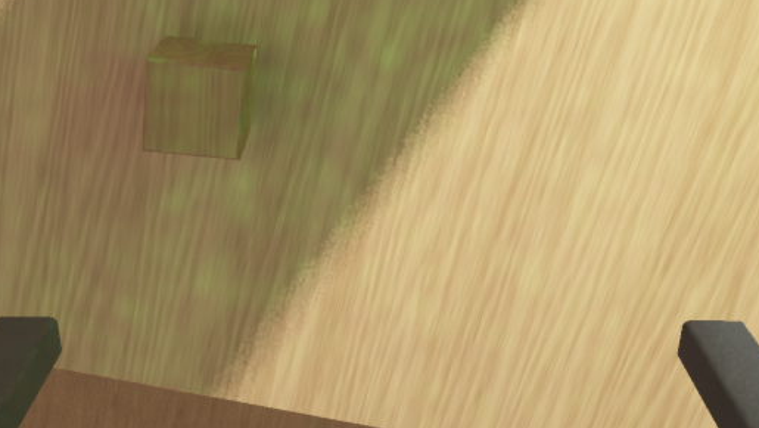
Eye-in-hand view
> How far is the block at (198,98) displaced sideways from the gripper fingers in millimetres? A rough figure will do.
left 58
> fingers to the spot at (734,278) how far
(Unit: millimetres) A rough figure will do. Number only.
257
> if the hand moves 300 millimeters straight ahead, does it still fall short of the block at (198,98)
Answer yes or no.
no
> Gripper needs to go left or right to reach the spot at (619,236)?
right
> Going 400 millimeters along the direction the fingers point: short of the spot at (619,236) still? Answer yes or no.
no
